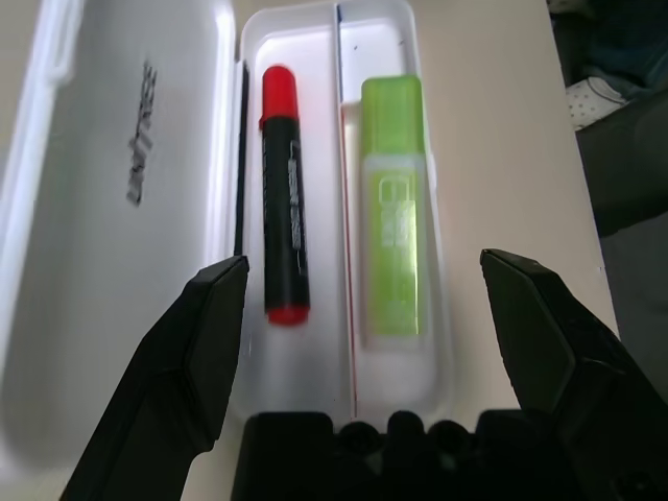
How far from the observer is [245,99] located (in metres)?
0.202

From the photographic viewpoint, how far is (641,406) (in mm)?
66

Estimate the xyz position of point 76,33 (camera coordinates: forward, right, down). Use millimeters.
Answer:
(101, -63, -53)

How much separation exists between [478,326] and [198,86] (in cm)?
15.4

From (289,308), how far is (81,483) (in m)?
0.104

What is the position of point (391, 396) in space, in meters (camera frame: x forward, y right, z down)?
(0.159, 0.023, 0.057)

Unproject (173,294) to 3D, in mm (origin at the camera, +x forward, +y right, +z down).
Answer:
(145, -56, 16)

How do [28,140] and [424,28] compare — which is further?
[424,28]

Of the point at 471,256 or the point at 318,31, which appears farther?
the point at 318,31

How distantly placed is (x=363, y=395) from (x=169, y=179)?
11.0 cm

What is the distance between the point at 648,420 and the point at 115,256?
5.07 inches

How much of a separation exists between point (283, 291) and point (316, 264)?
0.022 metres

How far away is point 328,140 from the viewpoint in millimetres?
195

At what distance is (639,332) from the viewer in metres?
0.846

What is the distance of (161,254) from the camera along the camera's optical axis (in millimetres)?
142

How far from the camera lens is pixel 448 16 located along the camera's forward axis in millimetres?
211

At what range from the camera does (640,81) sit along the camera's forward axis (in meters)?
0.897

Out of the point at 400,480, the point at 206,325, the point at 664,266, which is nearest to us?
the point at 400,480

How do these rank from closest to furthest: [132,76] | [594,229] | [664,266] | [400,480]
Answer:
[400,480] → [132,76] → [594,229] → [664,266]

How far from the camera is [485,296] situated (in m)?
0.167

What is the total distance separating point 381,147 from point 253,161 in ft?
0.206

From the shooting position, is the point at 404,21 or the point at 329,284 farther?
the point at 404,21

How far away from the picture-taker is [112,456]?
6.3 centimetres
